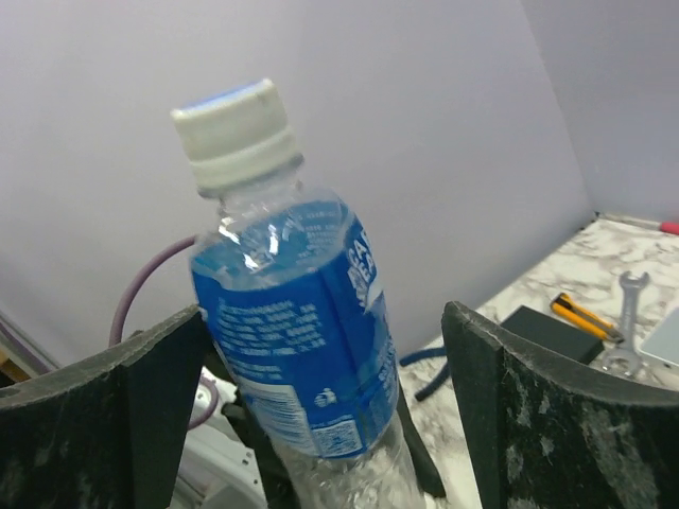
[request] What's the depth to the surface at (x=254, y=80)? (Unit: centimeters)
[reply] 65.2 cm
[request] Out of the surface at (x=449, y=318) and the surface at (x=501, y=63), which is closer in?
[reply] The surface at (x=449, y=318)
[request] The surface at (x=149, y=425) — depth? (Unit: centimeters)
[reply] 10.0 cm
